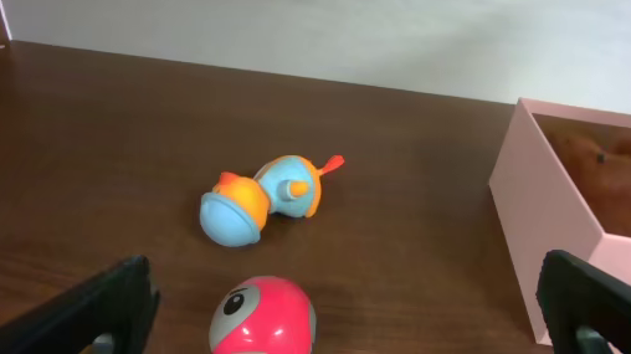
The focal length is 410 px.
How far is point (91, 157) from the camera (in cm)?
40.2
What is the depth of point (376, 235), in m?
0.352
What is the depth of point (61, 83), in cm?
52.7
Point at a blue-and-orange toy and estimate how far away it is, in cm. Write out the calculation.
Pixel: (282, 191)
Edges: (200, 218), (320, 185)
Apparent span = √((320 - 200)² + (218 - 185)²) = 124 px
Physical span ≈ 9.9 cm
Depth = focal length × physical span / apparent span = 410 × 9.9 / 124 = 32.7 cm
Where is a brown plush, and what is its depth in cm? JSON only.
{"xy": [627, 184], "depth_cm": 32.4}
